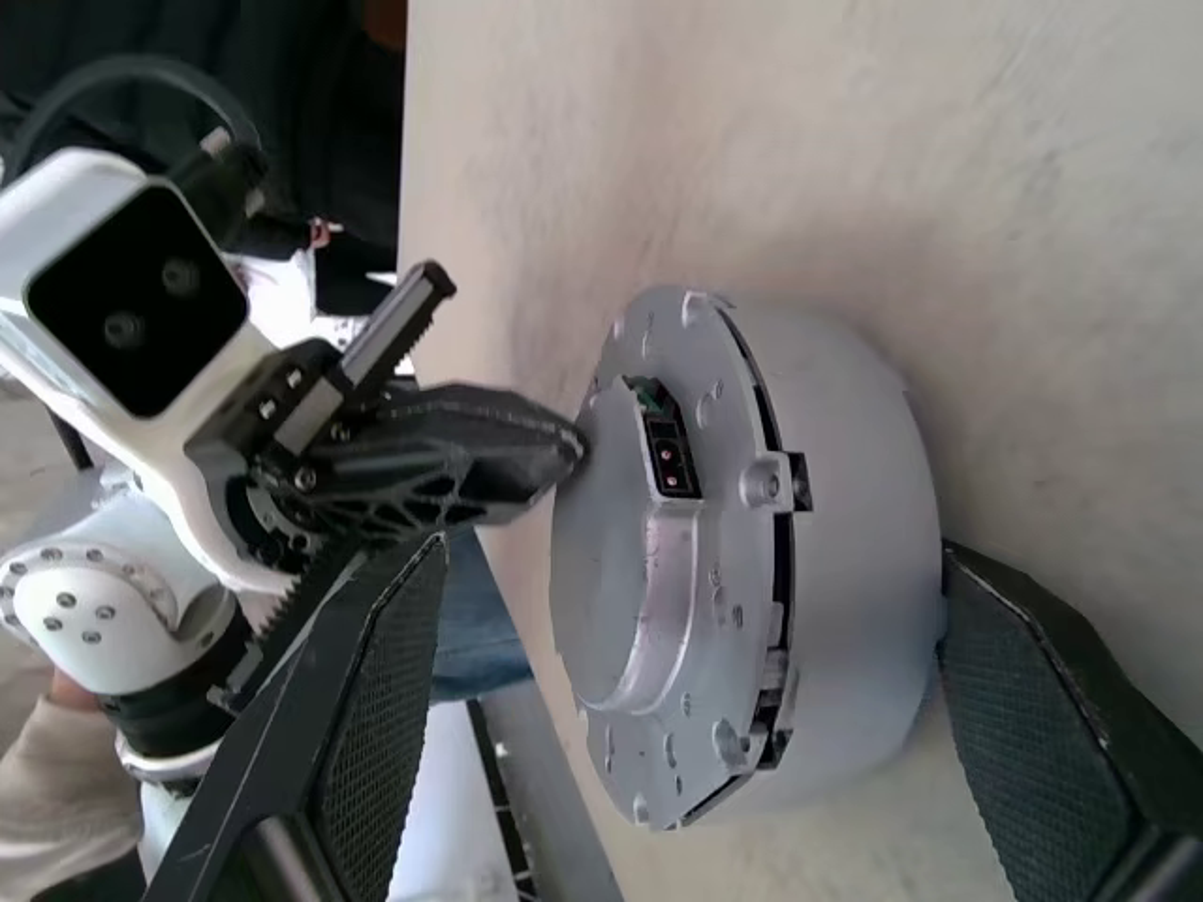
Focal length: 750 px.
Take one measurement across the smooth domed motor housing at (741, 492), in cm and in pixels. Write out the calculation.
Real size ≈ 6.8 cm
Edge pixels: (731, 303), (758, 810)
Apparent size = √((758 − 731)² + (810 − 303)²) = 508 px
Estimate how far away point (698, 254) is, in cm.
17.5
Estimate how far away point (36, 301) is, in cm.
13.1
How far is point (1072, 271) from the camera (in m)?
0.090
